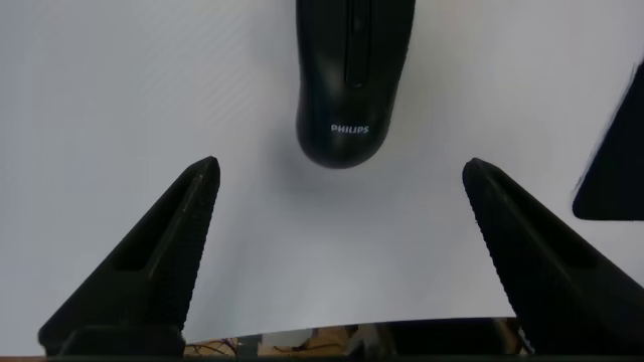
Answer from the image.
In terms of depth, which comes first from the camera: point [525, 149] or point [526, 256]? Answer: Point [526, 256]
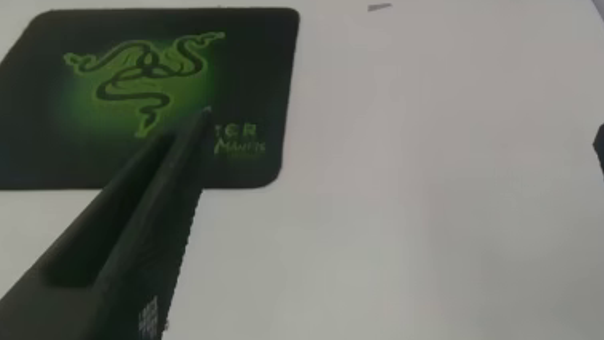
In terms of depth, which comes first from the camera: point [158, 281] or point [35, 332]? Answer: Point [35, 332]
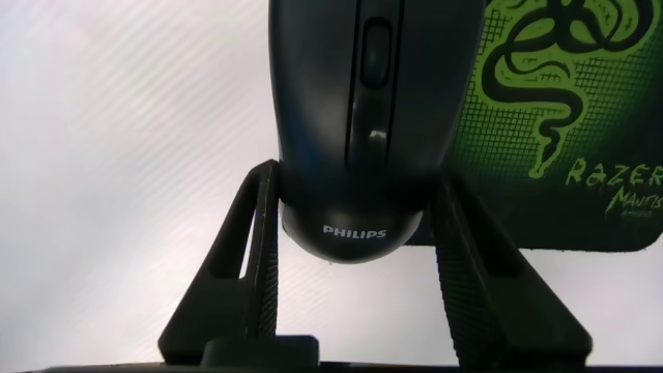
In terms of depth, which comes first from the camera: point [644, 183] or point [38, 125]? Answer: Point [38, 125]
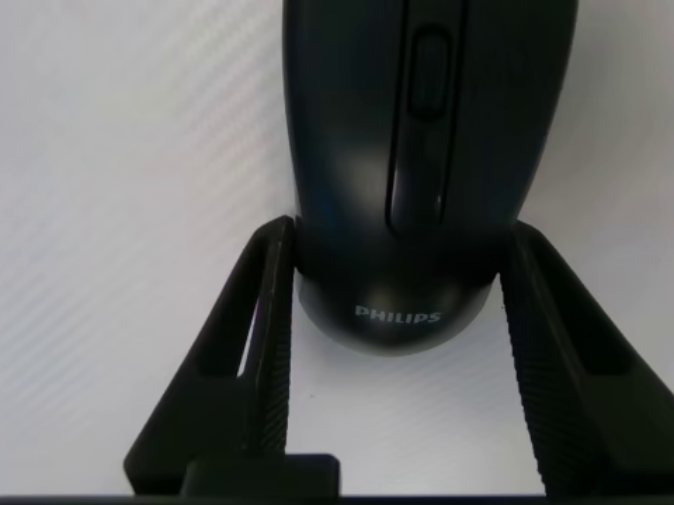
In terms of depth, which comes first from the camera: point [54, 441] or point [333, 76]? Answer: Point [333, 76]
